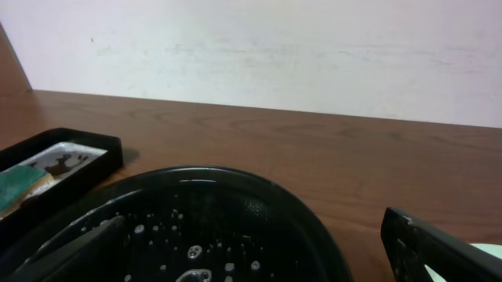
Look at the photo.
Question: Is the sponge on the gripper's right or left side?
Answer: left

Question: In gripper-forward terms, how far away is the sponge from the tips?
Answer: 24.1 cm

